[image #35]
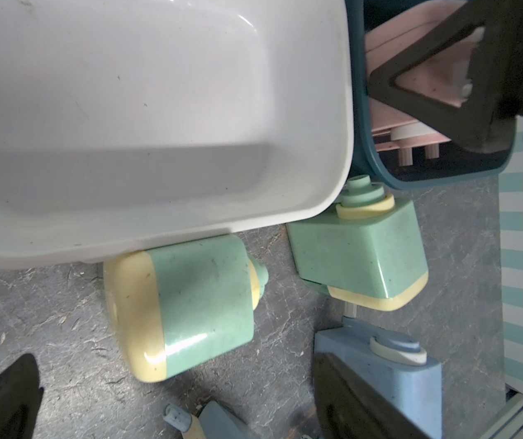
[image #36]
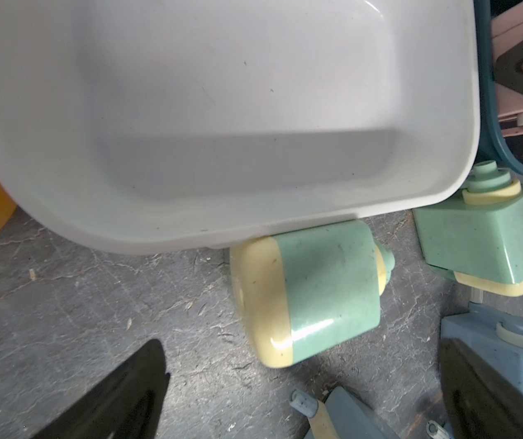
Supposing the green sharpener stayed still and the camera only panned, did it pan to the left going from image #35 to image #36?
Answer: yes
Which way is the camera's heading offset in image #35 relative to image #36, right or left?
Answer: right
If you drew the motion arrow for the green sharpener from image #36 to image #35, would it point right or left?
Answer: left
